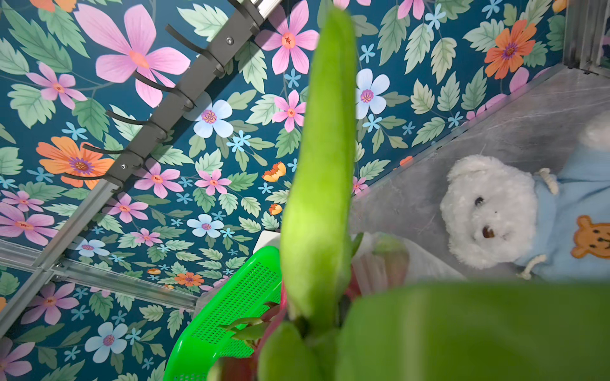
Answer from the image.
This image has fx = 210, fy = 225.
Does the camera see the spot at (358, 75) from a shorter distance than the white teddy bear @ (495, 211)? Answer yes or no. No
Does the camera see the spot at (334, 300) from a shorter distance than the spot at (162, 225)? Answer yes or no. Yes
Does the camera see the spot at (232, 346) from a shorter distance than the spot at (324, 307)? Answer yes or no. No
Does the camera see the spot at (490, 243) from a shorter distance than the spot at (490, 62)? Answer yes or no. Yes
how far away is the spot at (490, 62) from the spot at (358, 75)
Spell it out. Twenty-four centimetres
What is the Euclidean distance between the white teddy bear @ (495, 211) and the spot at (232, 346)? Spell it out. Sixty-two centimetres
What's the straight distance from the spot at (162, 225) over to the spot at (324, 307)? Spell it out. Sixty-three centimetres
